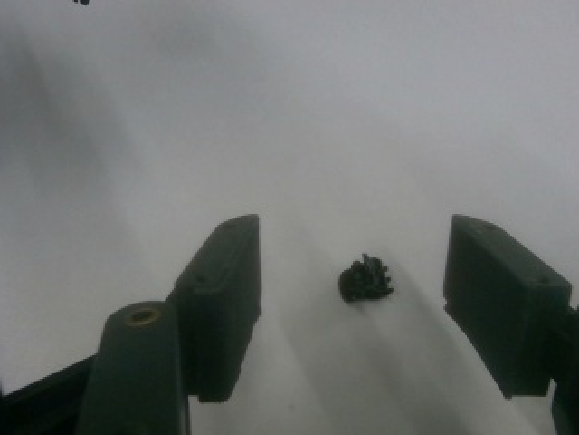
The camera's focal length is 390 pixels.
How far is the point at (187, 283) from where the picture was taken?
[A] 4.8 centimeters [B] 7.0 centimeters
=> [B] 7.0 centimeters
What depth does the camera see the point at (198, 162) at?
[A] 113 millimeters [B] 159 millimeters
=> [B] 159 millimeters
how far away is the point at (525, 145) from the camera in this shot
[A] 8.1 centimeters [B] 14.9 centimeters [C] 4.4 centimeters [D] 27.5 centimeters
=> [B] 14.9 centimeters
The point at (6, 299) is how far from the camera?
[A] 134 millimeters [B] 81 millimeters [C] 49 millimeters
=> [A] 134 millimeters
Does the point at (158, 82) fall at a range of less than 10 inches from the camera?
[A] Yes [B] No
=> [A] Yes
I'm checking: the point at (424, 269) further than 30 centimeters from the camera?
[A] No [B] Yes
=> [A] No
